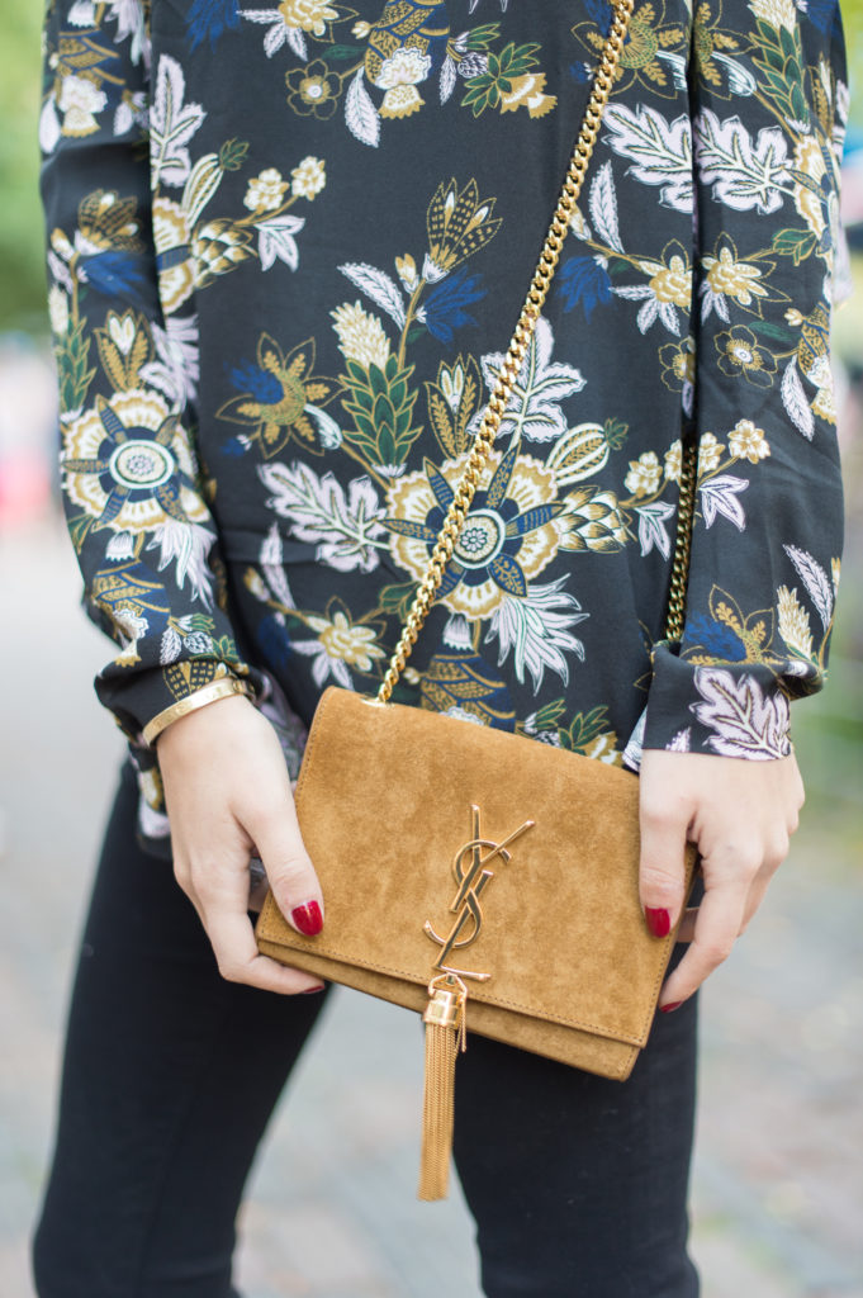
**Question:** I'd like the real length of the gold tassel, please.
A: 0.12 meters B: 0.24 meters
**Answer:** A

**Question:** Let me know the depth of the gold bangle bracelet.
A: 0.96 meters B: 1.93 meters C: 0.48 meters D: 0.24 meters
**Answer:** A

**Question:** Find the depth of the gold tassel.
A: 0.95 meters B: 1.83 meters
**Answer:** A

